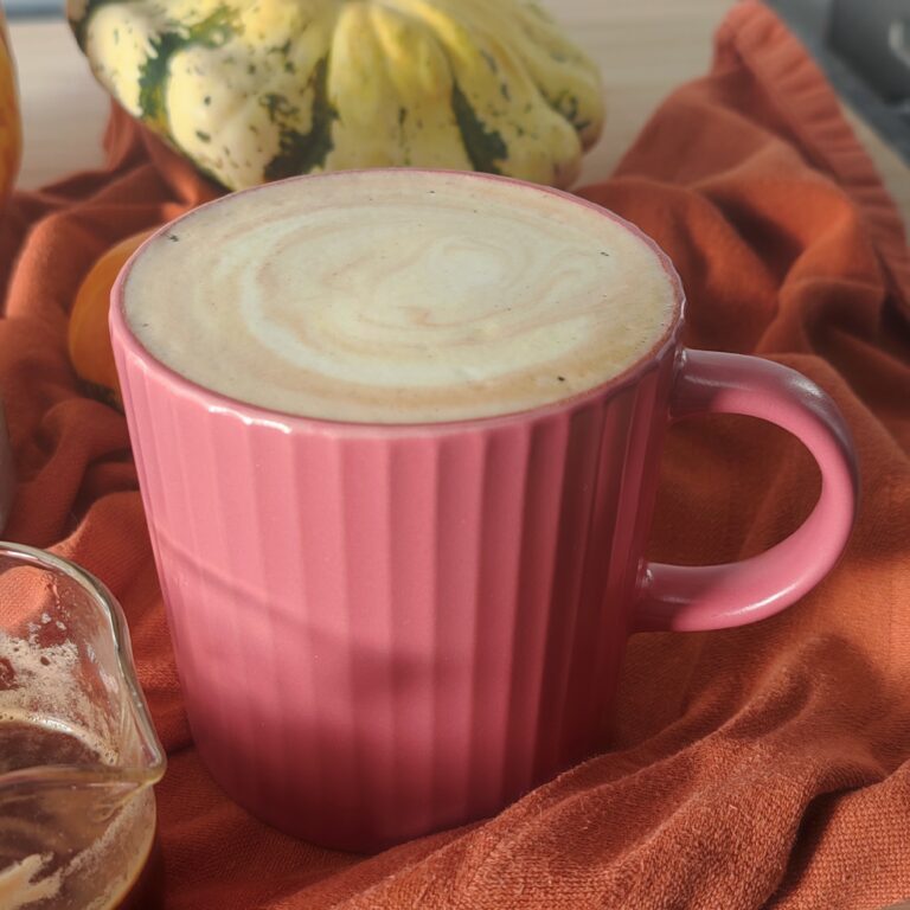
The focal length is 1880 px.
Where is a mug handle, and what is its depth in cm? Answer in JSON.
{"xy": [792, 553], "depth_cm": 31.7}
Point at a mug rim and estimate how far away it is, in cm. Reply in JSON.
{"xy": [389, 428], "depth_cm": 26.3}
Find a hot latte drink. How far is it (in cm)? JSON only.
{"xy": [399, 299], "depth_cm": 29.0}
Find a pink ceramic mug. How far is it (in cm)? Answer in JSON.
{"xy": [437, 581], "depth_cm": 28.1}
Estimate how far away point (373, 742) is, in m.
0.303
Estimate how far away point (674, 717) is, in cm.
34.2
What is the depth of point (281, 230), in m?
0.306
